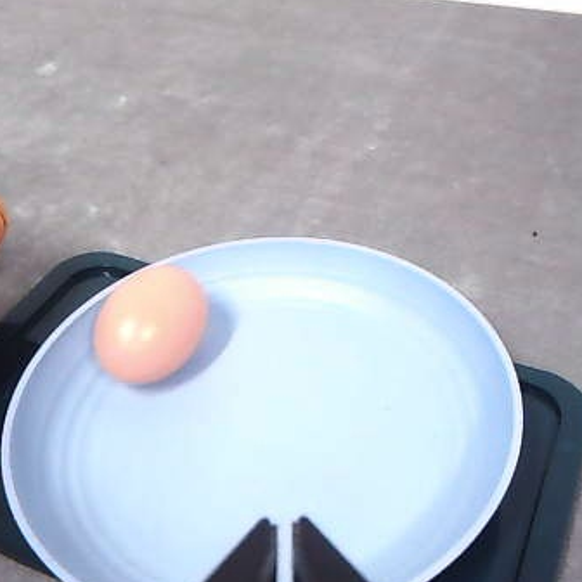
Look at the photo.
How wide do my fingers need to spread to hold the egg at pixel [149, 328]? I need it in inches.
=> 1.7 in
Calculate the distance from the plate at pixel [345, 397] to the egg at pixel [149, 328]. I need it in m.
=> 0.087 m
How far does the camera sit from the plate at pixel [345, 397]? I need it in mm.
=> 331 mm
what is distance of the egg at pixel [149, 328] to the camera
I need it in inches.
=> 12.6 in
